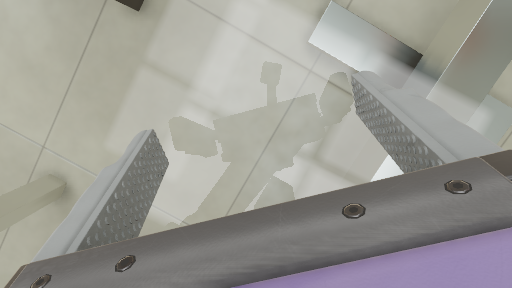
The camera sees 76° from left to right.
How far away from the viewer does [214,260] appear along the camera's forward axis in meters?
0.066

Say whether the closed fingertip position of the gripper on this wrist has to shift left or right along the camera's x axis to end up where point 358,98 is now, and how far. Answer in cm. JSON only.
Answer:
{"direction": "right", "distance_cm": 5.3}

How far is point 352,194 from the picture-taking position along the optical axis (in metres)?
0.072

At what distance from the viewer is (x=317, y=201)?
0.241 ft

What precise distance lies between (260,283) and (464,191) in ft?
0.140

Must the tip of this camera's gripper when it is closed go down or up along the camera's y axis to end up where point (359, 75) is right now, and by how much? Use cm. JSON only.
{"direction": "up", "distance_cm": 2.2}

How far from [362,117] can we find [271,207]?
0.110m

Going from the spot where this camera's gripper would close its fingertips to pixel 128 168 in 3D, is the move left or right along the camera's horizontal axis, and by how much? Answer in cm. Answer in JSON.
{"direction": "left", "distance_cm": 5.6}

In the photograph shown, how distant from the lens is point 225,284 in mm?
61

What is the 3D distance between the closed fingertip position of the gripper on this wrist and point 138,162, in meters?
0.065

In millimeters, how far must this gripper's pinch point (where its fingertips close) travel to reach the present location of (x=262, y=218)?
116

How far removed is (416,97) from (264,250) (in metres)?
0.097

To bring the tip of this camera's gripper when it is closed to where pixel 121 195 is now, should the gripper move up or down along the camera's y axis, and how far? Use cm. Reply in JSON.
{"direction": "down", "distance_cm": 3.4}

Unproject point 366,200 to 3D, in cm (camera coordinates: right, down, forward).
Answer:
(2.3, 1.2, 6.9)

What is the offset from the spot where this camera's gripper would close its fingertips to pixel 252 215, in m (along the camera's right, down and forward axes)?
(0.000, 0.029, -0.110)

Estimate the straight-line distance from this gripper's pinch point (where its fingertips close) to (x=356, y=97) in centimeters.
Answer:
5.6

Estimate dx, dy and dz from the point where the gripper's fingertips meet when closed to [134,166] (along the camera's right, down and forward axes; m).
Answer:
(-0.055, 0.023, -0.033)

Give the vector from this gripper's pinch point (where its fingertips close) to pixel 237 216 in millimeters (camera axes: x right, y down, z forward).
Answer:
(-4, 29, -109)

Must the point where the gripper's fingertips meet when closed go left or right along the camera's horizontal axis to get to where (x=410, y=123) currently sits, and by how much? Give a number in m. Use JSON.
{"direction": "right", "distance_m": 0.054}
